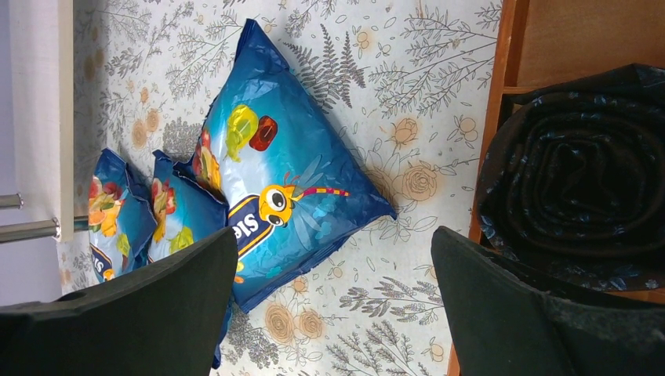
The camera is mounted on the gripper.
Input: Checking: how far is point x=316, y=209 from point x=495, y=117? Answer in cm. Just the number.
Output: 14.1
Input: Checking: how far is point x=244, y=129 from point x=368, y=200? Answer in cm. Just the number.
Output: 11.7
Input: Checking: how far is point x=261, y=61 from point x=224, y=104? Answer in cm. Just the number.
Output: 4.7
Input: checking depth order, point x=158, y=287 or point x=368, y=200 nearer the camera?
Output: point x=158, y=287
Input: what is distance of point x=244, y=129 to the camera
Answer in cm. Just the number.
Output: 27.7
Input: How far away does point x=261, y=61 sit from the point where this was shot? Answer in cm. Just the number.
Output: 27.1
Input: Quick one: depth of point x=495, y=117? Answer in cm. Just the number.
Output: 17.4
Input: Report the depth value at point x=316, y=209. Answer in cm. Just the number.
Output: 26.2
